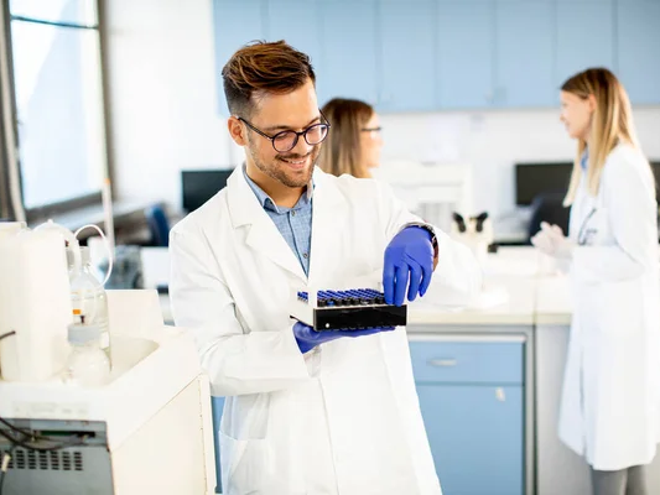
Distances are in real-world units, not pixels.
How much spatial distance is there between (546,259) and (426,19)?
2.22m

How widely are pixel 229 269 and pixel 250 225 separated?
9cm

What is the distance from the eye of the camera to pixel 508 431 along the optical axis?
111 inches

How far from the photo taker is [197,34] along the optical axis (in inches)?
225

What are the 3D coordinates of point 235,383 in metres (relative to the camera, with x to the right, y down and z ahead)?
(-0.17, 0.24, 1.56)

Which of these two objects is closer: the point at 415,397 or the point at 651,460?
the point at 415,397

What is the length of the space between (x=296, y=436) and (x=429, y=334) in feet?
4.14

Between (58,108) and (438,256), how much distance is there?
4.05m

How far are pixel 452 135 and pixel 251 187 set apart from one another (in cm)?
408

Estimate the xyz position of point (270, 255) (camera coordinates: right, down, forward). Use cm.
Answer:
(-11, 2, 167)

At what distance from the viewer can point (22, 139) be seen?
181 inches

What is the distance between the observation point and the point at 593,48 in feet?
16.8

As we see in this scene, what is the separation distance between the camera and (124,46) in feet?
19.0

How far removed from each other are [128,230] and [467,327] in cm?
322

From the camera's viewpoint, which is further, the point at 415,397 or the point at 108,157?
the point at 108,157

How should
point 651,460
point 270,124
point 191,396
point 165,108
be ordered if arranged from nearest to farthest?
1. point 191,396
2. point 270,124
3. point 651,460
4. point 165,108

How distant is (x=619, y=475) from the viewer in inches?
104

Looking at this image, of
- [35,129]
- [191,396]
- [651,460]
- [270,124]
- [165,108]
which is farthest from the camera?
[165,108]

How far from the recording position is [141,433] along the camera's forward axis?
1100 millimetres

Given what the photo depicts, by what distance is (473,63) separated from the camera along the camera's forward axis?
523cm

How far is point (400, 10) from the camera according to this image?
205 inches

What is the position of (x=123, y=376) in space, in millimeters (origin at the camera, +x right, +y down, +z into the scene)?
(-250, 156, 1073)

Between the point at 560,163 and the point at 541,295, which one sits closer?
the point at 541,295
